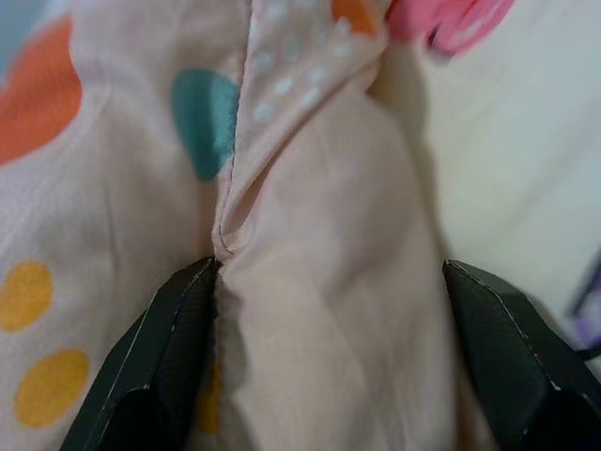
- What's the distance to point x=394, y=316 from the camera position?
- Roughly 9 cm.
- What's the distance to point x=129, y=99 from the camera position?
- Roughly 10 cm.
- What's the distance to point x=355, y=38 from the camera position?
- Roughly 11 cm.
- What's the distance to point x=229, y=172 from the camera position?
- Roughly 10 cm.
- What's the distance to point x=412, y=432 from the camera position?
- Roughly 8 cm.
